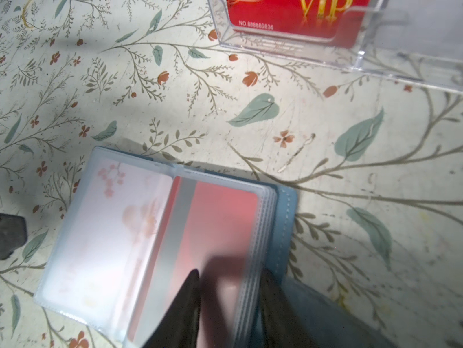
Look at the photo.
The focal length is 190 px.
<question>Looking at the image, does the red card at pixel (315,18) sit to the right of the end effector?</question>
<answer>Yes.</answer>
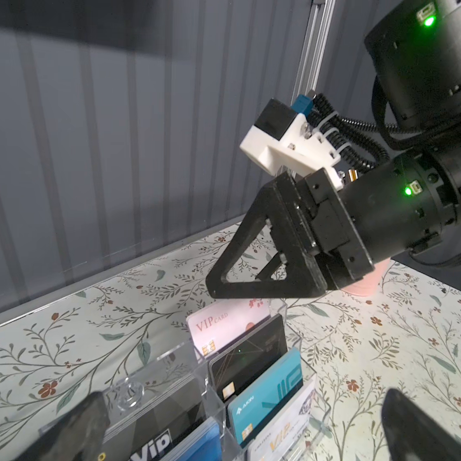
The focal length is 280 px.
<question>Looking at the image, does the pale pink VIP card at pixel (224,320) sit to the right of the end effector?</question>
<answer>No.</answer>
